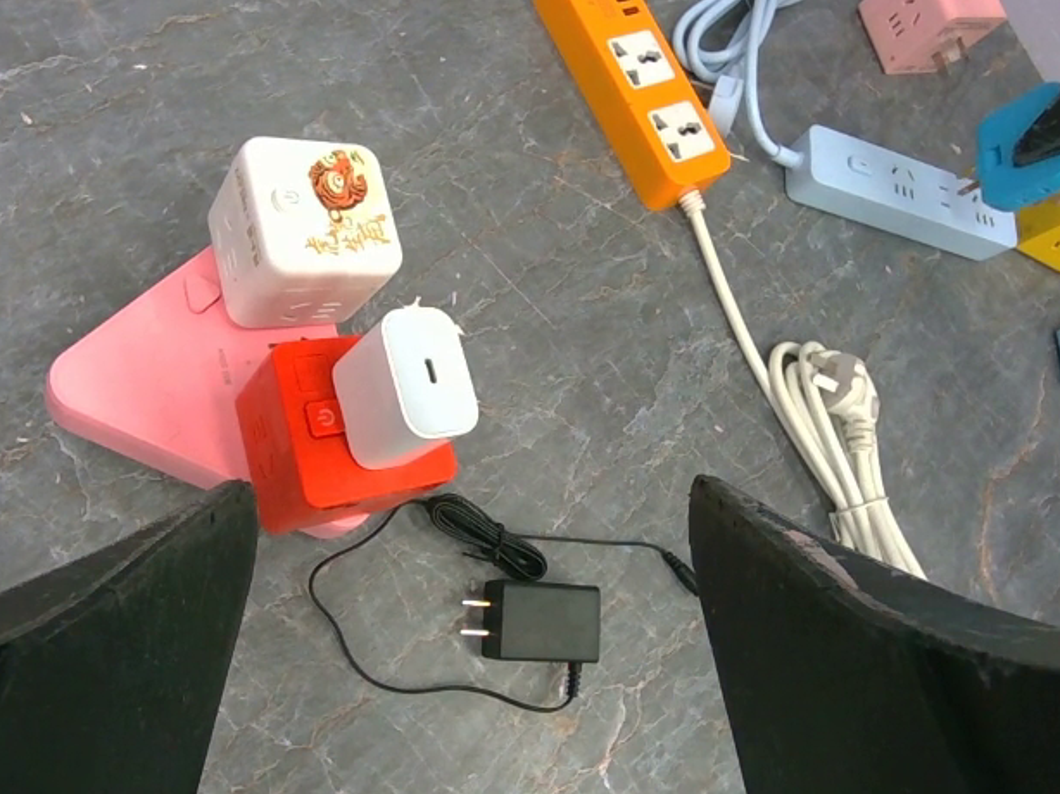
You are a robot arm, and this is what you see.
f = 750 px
If a cloth were dragged sideways across the view toward the right, which would be the final one it met, the black adapter @ <541, 617> or the white power strip @ <851, 180>? -> the white power strip
If a cover slid in from the right edge of the image, would the white power strip @ <851, 180> be hidden after or before the black adapter @ <541, 617>? -> before
